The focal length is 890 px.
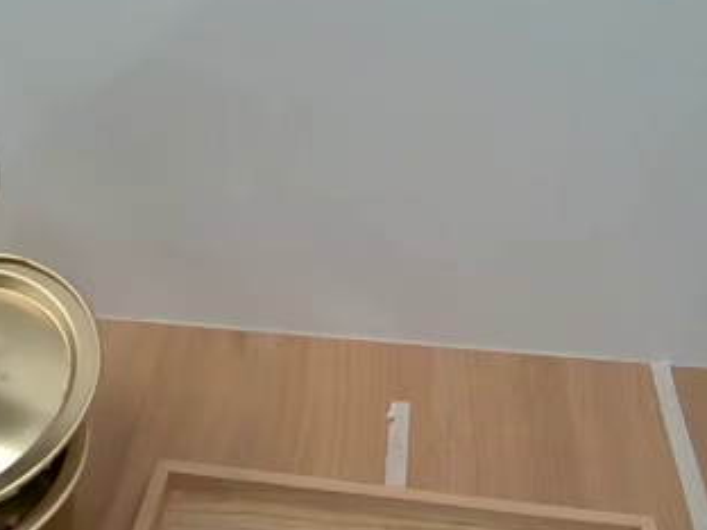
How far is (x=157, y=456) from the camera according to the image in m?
0.504

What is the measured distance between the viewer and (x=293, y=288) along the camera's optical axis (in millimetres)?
584

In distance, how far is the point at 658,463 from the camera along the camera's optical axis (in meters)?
0.519

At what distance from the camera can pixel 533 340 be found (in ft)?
1.943

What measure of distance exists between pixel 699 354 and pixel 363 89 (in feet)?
0.910

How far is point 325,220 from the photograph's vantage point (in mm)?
552

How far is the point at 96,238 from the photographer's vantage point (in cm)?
57.4

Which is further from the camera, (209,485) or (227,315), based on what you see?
(227,315)

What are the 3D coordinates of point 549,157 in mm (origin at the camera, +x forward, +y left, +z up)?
(517, -107, 59)

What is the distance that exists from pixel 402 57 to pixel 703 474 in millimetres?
287

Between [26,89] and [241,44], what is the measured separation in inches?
5.29

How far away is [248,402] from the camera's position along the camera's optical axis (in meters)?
0.547

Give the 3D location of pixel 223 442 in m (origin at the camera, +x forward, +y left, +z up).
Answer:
(0.517, 0.078, -0.107)

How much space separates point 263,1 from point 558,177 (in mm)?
192

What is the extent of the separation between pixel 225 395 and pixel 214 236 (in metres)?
0.102

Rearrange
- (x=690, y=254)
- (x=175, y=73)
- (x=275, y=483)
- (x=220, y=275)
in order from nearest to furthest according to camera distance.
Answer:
(x=275, y=483)
(x=175, y=73)
(x=690, y=254)
(x=220, y=275)

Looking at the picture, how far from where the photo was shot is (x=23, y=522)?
1.228 ft

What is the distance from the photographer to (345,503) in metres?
0.463

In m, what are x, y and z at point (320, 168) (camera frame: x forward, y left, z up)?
(0.532, 0.021, 0.056)

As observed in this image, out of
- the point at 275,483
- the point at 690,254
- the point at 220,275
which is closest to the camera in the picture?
the point at 275,483

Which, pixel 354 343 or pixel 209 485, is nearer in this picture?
pixel 209 485

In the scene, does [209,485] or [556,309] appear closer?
[209,485]

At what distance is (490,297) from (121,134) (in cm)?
25.1
